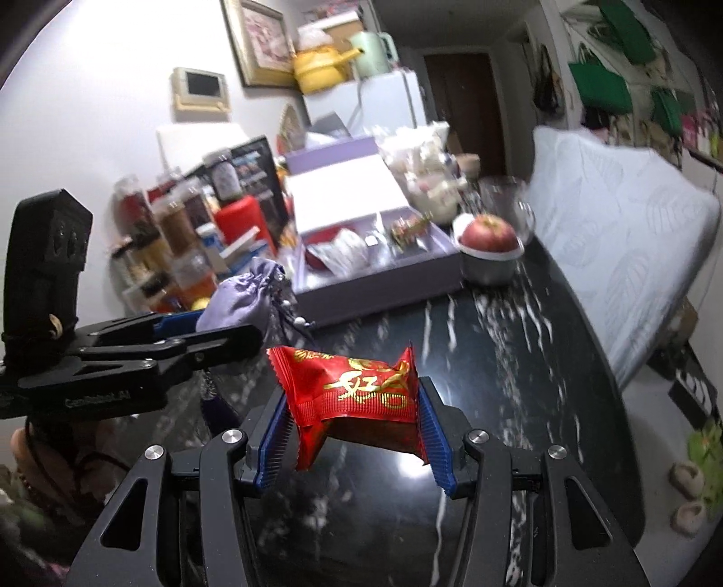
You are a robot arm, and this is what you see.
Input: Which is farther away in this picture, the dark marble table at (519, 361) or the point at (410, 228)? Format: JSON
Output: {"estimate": "point at (410, 228)"}
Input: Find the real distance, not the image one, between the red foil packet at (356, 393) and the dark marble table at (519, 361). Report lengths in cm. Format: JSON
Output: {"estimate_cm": 22.9}
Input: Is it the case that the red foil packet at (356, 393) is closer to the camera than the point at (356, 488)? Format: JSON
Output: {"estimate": true}
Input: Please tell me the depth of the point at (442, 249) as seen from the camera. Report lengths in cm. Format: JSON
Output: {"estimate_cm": 39.4}
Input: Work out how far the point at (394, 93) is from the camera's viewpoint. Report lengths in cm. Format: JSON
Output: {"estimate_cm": 90.1}
